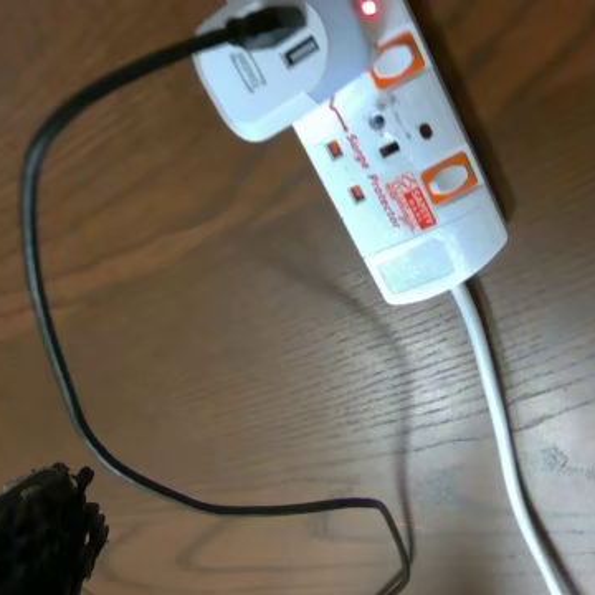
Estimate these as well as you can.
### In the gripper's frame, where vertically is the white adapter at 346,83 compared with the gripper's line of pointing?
Go 60 millimetres up.

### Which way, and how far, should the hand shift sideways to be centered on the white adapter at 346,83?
Estimate: 6 millimetres right.

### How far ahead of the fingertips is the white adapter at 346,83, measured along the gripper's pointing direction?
Around 149 millimetres to go.

